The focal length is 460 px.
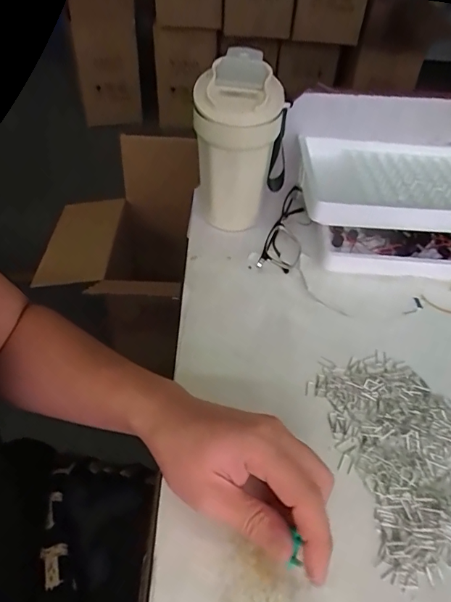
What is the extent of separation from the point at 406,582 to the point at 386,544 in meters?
0.024

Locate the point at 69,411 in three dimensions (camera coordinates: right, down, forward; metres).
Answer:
(-0.134, 0.095, 0.392)

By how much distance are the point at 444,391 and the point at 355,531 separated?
6.02 inches

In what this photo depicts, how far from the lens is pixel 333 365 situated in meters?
0.414

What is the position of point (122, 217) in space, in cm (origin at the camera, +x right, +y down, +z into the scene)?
(-24.1, -19.7, 107.4)

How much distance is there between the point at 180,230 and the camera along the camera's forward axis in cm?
97.7

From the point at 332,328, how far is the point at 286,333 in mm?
46

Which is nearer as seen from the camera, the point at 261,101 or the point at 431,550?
the point at 431,550

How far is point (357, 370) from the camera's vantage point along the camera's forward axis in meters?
0.410

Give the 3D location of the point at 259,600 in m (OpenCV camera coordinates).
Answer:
(0.021, 0.186, 0.284)

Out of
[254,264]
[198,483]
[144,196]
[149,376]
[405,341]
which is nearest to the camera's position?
[198,483]

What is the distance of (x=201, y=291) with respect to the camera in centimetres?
46.2

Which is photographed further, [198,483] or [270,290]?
[270,290]

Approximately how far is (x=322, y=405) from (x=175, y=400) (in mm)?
131

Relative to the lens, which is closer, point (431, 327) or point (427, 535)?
point (427, 535)

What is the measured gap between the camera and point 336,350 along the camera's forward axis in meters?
0.424

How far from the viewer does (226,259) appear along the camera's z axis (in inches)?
19.84

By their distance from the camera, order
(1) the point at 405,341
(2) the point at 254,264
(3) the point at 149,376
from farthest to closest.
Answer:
(2) the point at 254,264 > (1) the point at 405,341 > (3) the point at 149,376

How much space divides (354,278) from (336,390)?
0.142 metres

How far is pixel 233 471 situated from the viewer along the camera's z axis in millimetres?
283

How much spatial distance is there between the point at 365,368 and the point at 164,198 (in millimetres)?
677

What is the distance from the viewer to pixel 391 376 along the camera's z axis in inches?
15.88

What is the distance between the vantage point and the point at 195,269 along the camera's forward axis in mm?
488
